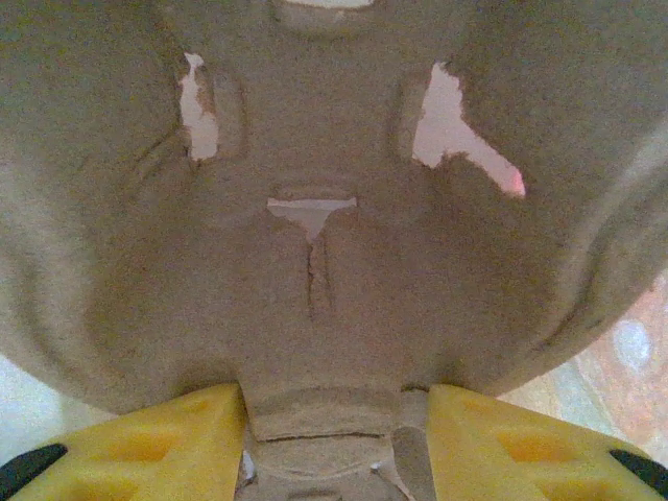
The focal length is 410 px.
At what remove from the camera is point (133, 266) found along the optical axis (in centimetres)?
8.3

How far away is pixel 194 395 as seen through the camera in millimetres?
83

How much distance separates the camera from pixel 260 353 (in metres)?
0.083

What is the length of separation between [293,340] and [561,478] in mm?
50

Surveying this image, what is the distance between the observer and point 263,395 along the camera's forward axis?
0.079m

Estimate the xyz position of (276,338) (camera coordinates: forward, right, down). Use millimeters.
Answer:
(85, -11, 18)

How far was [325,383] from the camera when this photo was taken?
8.0cm

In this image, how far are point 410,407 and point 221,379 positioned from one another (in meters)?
0.040

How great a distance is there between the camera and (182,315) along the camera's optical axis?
86 millimetres

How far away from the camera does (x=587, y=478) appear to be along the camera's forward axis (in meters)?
0.058

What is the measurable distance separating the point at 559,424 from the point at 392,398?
30mm

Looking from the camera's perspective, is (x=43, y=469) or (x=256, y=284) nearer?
(x=43, y=469)

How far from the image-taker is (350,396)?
0.263 feet

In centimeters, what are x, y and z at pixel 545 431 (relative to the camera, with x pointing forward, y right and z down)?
(7.0, 3.7, 3.1)

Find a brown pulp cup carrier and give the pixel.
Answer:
(334, 208)

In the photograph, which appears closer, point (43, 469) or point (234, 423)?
point (43, 469)
